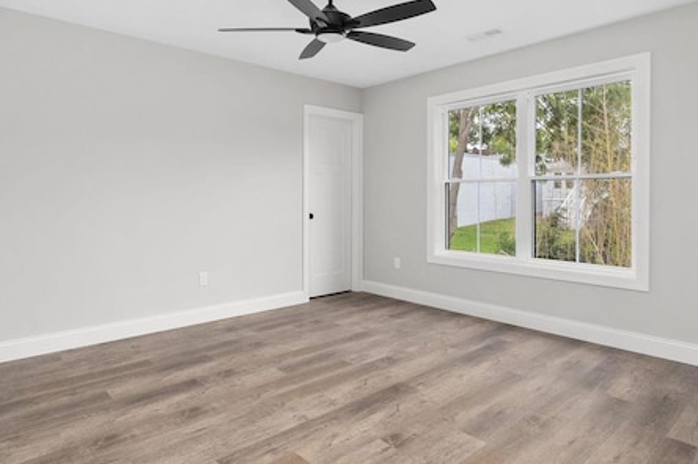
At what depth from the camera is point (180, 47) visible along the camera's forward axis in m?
4.26

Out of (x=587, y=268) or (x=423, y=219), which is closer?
(x=587, y=268)

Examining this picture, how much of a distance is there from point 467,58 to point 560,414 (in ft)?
11.0

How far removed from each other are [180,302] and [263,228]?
1.12 m

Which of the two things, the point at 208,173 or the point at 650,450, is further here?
the point at 208,173

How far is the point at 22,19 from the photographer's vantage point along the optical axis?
3.44m

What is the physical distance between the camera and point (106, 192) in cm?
393

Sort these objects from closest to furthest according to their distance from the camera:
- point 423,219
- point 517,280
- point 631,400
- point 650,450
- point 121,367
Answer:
1. point 650,450
2. point 631,400
3. point 121,367
4. point 517,280
5. point 423,219

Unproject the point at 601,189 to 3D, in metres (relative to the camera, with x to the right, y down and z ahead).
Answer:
(2.15, -0.37, 3.92)

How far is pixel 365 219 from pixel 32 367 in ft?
12.0

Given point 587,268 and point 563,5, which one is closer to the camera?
point 563,5

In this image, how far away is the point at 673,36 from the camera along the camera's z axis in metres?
3.32

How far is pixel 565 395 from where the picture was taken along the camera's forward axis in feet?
9.53

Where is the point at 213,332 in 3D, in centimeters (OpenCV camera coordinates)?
(-121, 89, 424)

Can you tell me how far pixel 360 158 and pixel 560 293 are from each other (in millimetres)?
2851

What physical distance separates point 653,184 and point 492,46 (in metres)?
1.80

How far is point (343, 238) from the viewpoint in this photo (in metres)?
5.92

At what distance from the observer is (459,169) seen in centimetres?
503

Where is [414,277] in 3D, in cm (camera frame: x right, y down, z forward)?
(75, 51, 538)

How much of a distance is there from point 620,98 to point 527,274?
1705 millimetres

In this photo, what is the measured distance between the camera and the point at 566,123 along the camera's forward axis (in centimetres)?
411

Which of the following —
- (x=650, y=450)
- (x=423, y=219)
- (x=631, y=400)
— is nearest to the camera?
(x=650, y=450)

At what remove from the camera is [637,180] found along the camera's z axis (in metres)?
3.58
